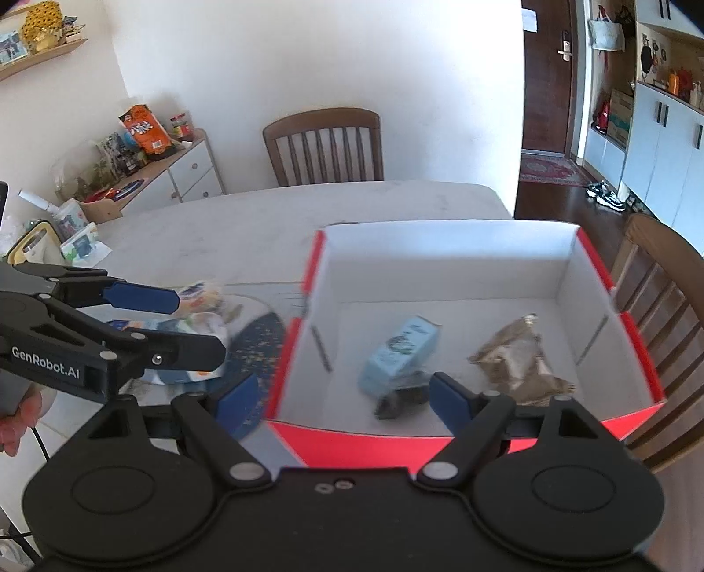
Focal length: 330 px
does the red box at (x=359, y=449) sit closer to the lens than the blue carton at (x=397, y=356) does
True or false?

True.

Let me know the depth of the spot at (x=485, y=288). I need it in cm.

35 centimeters.

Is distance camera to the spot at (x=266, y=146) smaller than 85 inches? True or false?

True.

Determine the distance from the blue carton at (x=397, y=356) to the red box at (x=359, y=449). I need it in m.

0.12 meters.

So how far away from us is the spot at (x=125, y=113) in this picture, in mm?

886 millimeters.

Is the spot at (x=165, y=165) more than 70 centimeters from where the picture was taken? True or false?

True.

